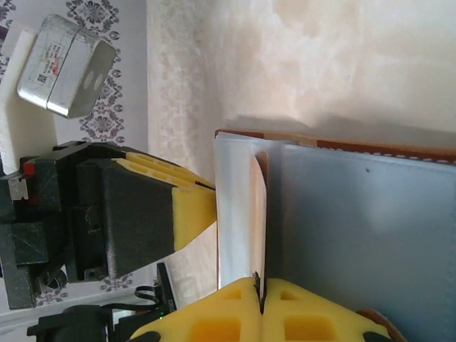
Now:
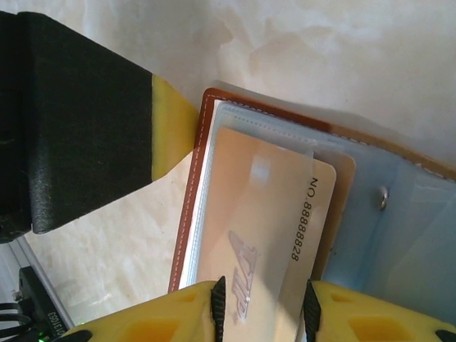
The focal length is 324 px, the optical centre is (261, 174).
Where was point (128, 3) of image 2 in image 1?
[195, 103]
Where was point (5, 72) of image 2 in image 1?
[96, 189]
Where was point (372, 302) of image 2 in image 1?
on the gripper
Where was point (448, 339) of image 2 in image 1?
on the gripper
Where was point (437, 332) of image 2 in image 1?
on the gripper
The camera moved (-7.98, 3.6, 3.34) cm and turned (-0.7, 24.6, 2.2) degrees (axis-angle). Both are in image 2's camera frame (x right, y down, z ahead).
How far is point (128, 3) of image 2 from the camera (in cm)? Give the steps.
Match in image 1: (195, 103)
Lens distortion: small
Without the rotation = (195, 103) rotated by (0.7, -24.6, -2.2) degrees = (20, 89)
Disparity in x = 20 - 128 = -108 px
Pixels from centre = 20 - 261 = -241 px
Depth = (focal length · move right - pixels from centre · move ahead) / disparity = (324 · (-7.98) - (-241) · 3.34) / (-108) = (-2585.52 - (-804.94)) / (-108) = -1780.58 / (-108) = 16.5 cm
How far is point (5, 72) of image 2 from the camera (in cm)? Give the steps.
Match in image 1: (96, 189)
Lens distortion: small
Without the rotation = (96, 189) rotated by (0.7, -24.6, -2.2) degrees = (-146, 203)
Disparity in x = -146 - 5 = -151 px
Pixels from centre = -146 - 261 = -407 px
Depth = (focal length · move right - pixels from centre · move ahead) / disparity = (324 · (-7.98) - (-407) · 3.34) / (-151) = (-2585.52 - (-1359.38)) / (-151) = -1226.14 / (-151) = 8.1 cm
